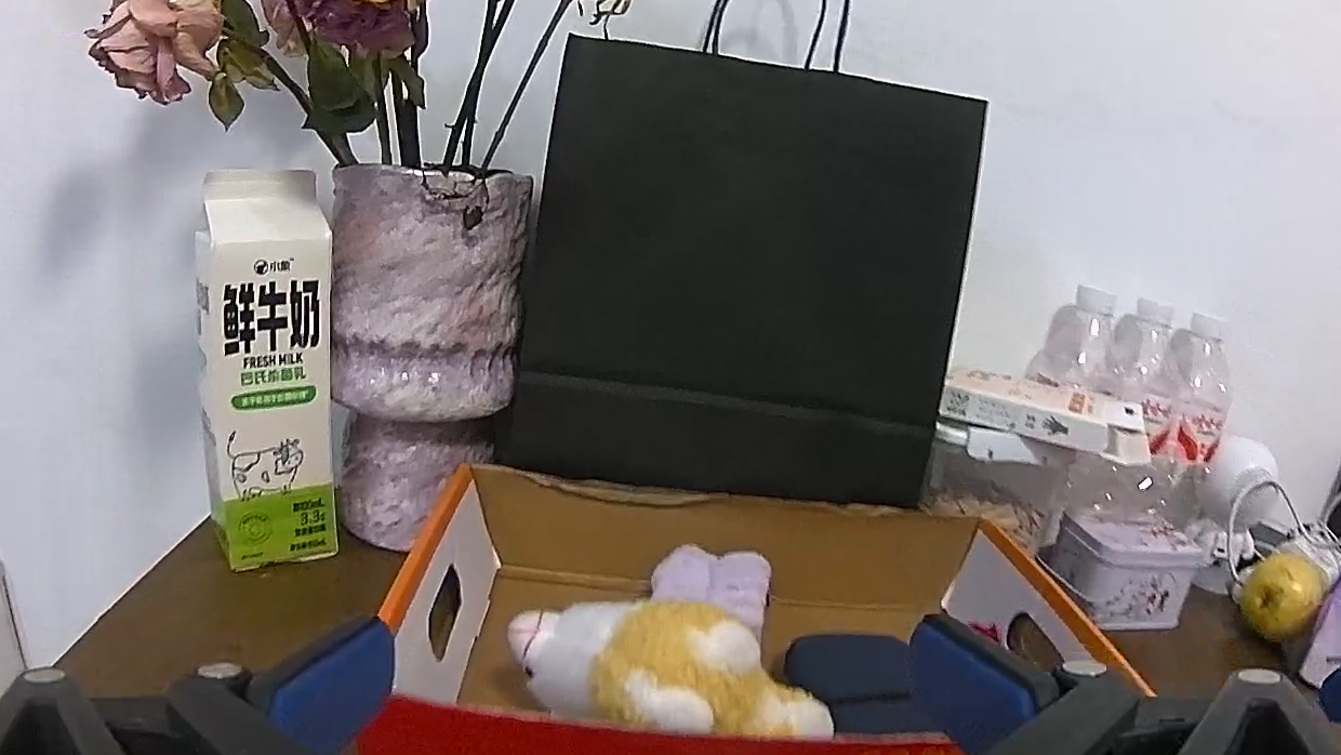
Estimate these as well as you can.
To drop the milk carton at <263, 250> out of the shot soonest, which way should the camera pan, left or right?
Right.
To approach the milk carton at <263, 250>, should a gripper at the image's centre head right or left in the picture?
Left.
